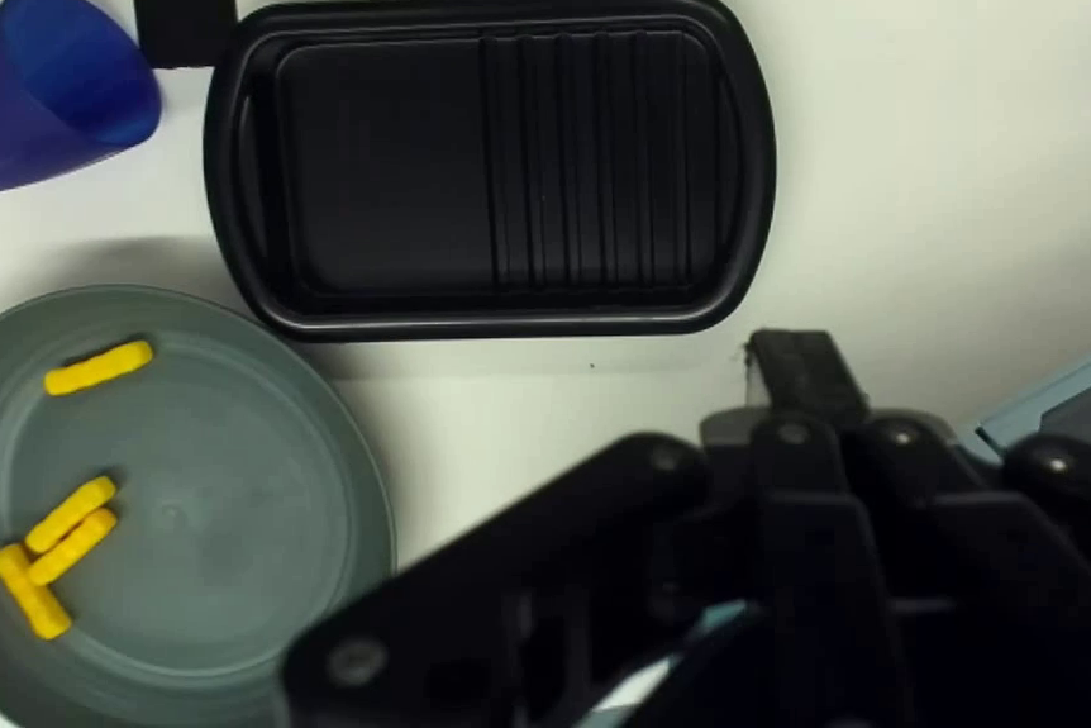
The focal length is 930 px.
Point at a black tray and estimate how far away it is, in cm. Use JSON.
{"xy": [491, 156], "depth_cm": 45.6}
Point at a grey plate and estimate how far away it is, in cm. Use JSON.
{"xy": [249, 542], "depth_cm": 49.8}
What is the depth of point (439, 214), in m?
0.463
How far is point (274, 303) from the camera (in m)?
0.450
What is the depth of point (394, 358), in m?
0.481
